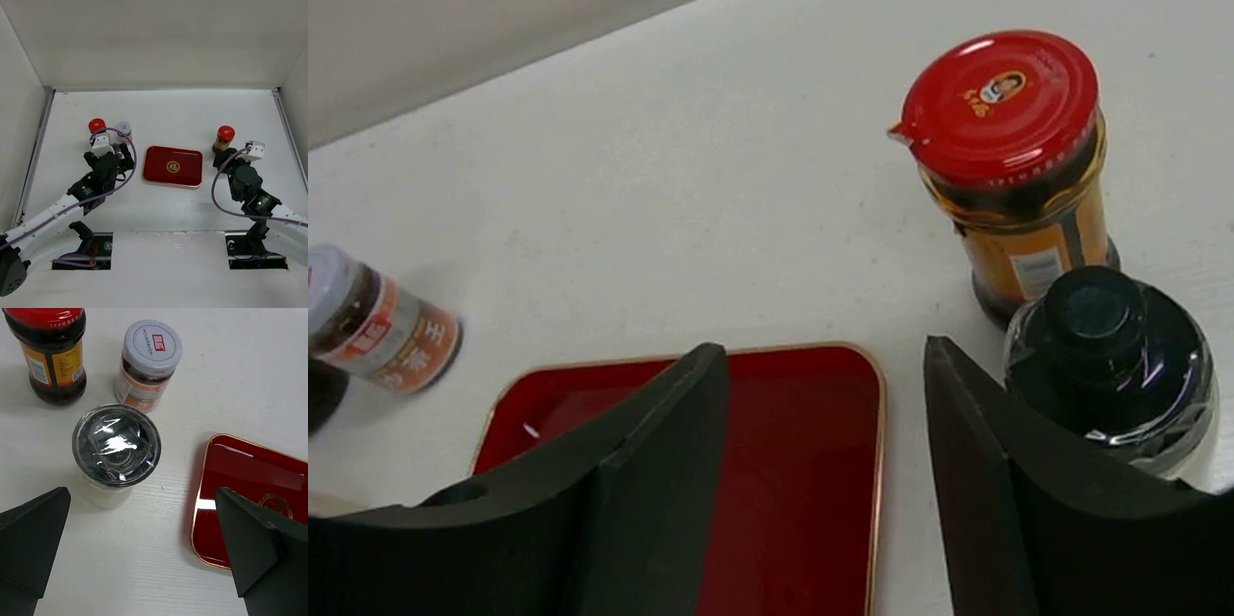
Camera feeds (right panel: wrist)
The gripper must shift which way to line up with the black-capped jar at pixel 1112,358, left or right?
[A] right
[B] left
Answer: A
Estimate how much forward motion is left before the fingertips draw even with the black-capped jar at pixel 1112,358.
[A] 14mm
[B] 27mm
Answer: A
